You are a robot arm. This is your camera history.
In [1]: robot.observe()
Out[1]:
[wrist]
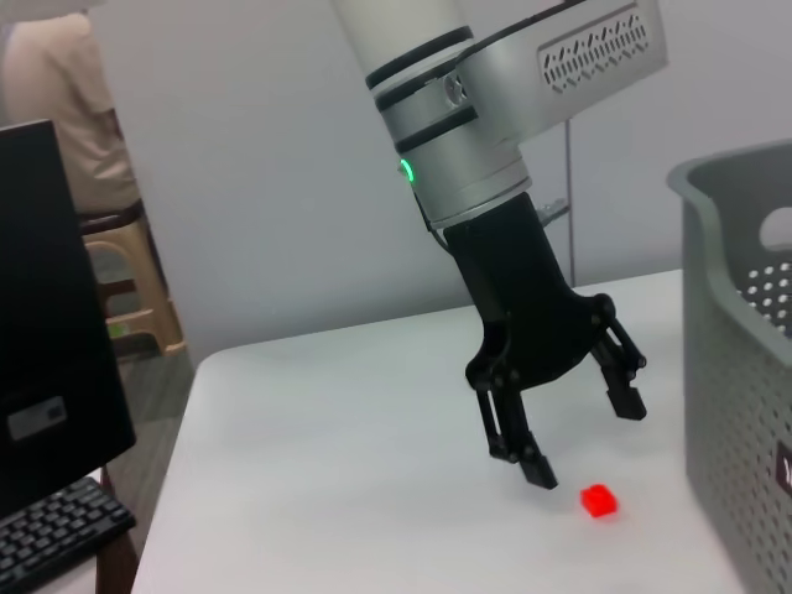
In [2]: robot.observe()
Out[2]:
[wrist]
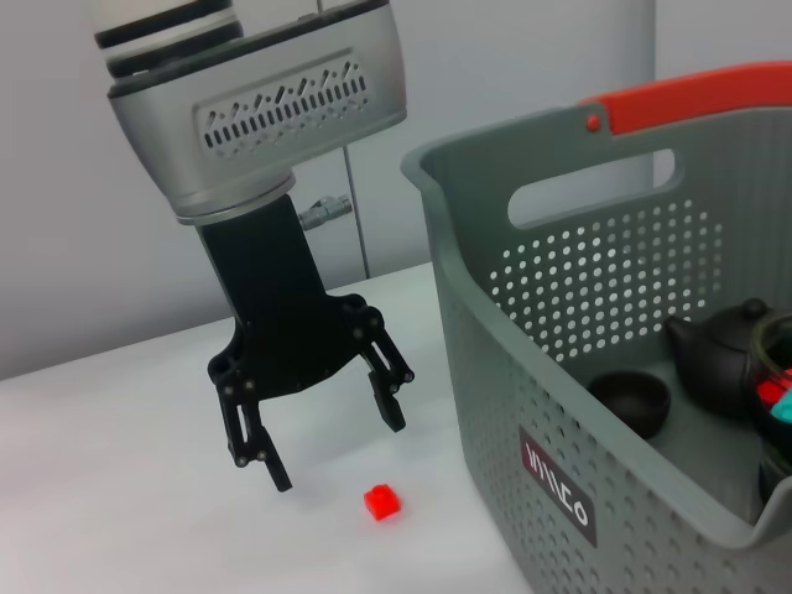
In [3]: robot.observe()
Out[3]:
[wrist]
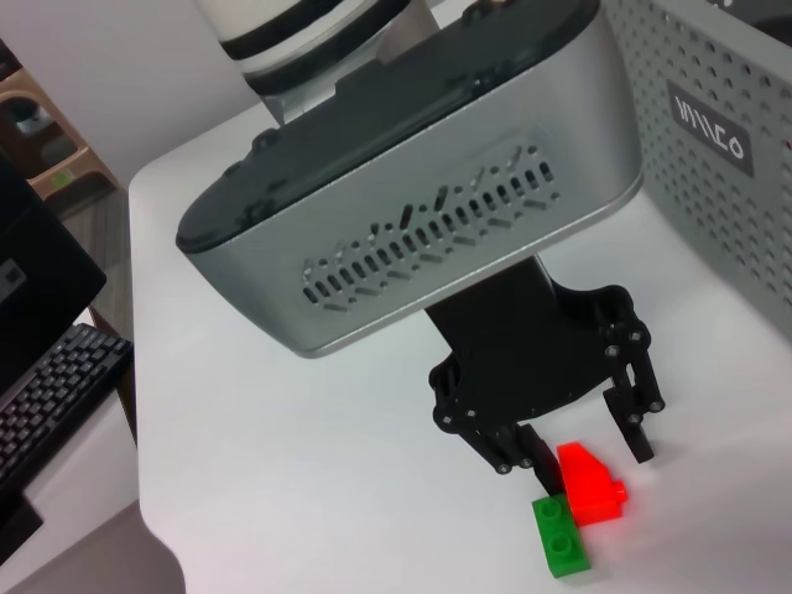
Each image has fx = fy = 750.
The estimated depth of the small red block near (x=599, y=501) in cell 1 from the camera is 447 mm.
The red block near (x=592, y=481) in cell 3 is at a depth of 315 mm.
